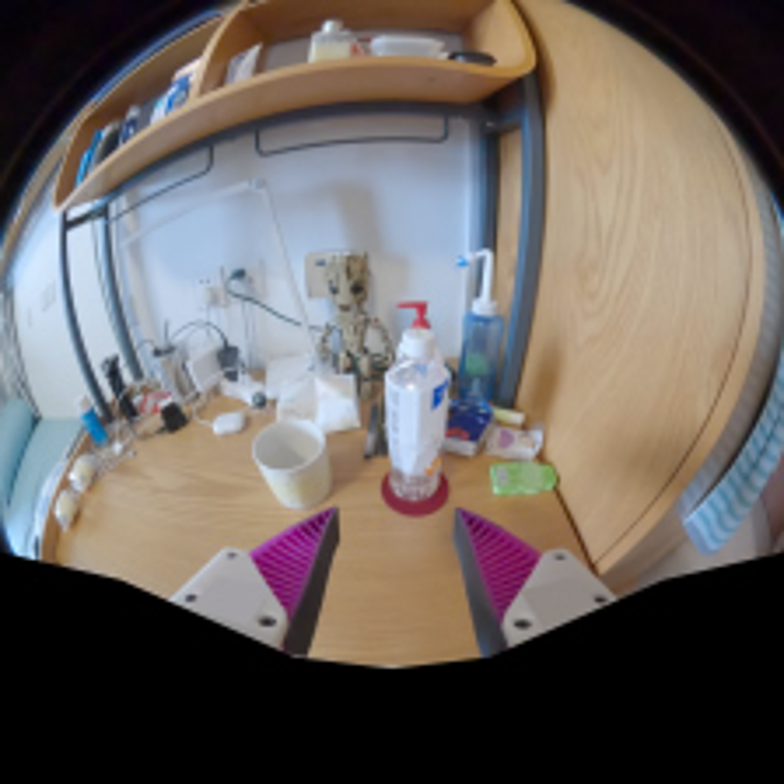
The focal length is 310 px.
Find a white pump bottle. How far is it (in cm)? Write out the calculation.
Position in the image: (414, 411)
Edges: (386, 414), (446, 414)
Span in pixels = 446 - 386 = 60 px
Physical span: about 5.9 cm
Depth = focal length * physical span / span in pixels = 310 * 5.9 / 60 = 30.5 cm
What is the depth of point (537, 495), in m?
0.35
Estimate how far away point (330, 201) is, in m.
0.47
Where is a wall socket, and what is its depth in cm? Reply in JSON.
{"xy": [316, 281], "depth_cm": 50.9}
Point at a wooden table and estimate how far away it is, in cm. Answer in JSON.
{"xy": [159, 526], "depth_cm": 29.6}
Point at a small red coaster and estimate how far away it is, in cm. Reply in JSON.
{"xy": [414, 509], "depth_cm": 34.8}
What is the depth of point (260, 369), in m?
0.65
